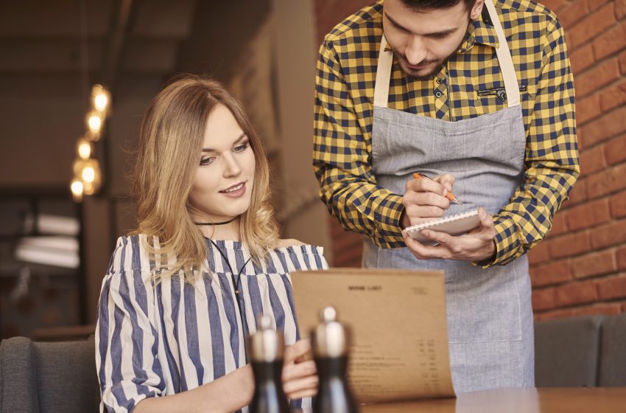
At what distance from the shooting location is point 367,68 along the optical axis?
203cm

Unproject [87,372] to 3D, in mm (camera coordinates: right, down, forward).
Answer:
(-530, 390, 1942)

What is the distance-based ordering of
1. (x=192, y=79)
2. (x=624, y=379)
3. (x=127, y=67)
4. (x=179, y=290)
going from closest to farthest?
(x=179, y=290) → (x=192, y=79) → (x=624, y=379) → (x=127, y=67)

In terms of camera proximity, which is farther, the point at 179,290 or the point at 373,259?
the point at 373,259

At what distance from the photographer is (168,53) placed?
8328 millimetres

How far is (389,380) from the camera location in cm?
128

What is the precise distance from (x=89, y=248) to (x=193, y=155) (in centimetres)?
763

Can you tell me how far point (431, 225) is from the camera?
61.6 inches

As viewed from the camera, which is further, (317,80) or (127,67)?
(127,67)

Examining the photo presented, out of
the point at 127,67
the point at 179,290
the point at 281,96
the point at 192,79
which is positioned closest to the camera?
the point at 179,290

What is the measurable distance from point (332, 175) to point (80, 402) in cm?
79

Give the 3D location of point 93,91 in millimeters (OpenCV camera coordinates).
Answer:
(-1646, -860, 6211)

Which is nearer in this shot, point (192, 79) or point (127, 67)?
point (192, 79)

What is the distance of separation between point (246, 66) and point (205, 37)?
0.88 meters

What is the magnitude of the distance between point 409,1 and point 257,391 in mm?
1065

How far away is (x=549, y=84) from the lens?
6.34 ft

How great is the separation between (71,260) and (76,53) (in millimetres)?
3803

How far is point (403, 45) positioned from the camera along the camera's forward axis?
5.88 ft

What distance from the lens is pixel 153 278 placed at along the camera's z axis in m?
1.66

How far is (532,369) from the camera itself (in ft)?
6.38

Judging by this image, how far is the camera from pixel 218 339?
65.1 inches

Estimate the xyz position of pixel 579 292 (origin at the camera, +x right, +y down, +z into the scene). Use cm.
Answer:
(94, 30, 291)

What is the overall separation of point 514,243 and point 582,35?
1.34m
